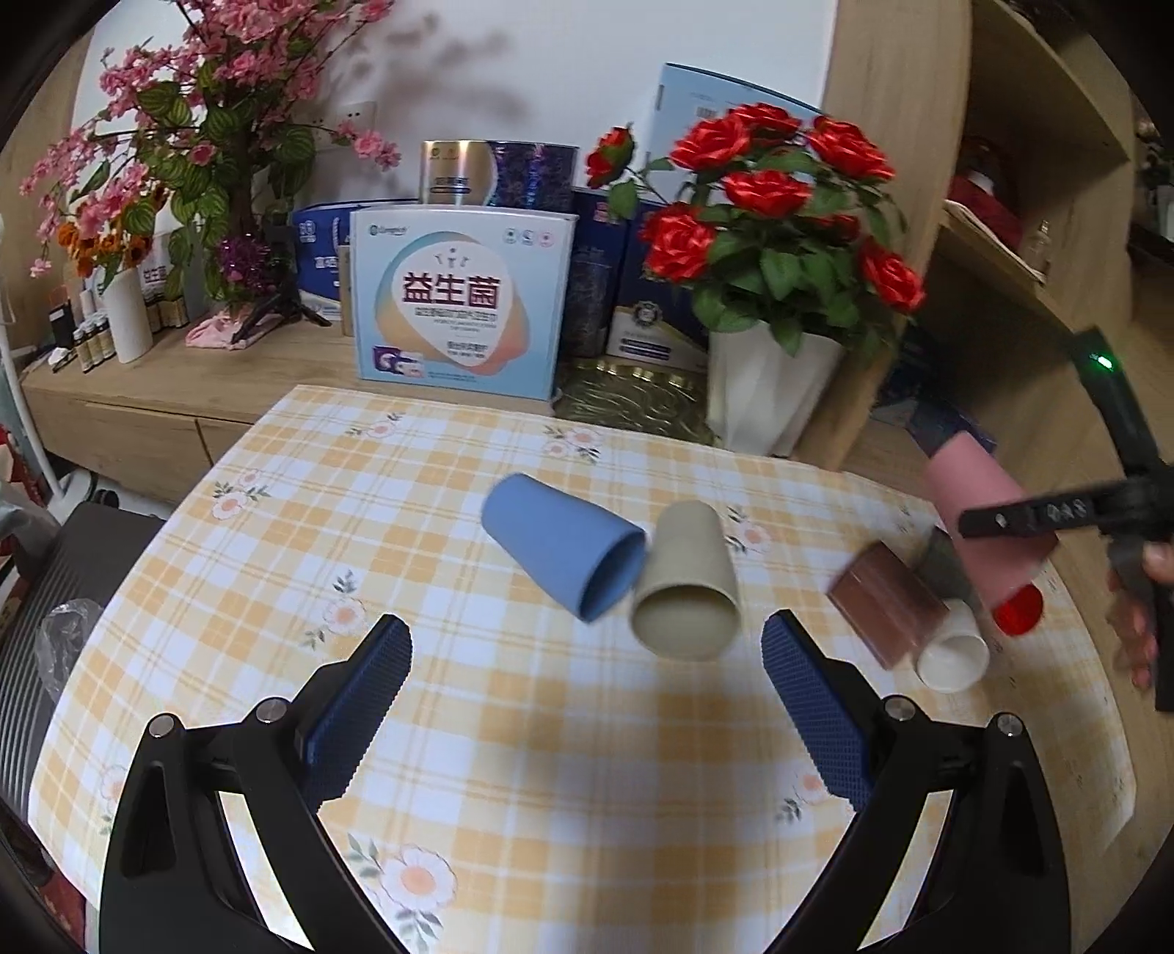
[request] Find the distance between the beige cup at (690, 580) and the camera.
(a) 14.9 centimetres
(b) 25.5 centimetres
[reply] b
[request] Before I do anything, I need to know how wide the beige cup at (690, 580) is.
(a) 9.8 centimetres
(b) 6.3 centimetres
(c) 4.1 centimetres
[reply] b
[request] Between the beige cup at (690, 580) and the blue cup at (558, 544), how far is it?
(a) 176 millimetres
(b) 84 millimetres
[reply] b
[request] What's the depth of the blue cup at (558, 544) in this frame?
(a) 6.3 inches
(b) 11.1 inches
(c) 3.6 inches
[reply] b
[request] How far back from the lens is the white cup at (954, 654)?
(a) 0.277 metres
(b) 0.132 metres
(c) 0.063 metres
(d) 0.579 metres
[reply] a
